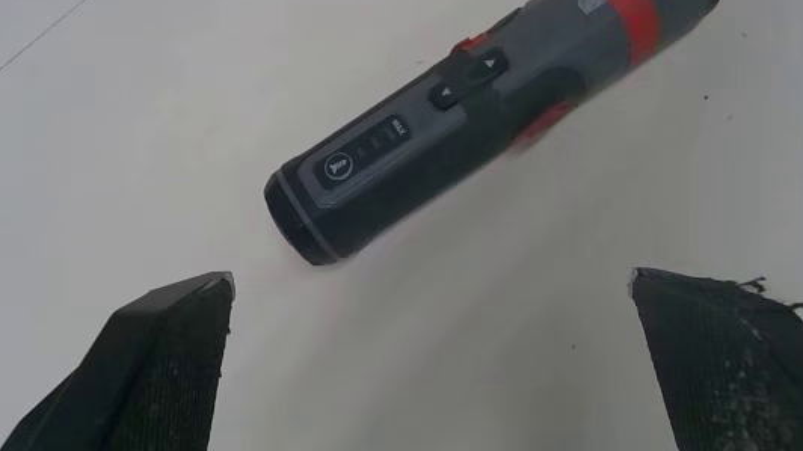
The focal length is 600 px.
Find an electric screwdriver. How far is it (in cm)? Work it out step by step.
Location: (516, 76)
Opposite edges: (498, 21), (560, 116)
Size in pixels = sqrt((560 - 498)^2 + (116 - 21)^2) = 113 px
Actual size: about 3.2 cm
Distance = focal length * actual size / size in pixels = 600 * 3.2 / 113 = 17.0 cm
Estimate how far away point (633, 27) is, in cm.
16.0
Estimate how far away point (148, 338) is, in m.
0.070
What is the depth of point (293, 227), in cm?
16.3
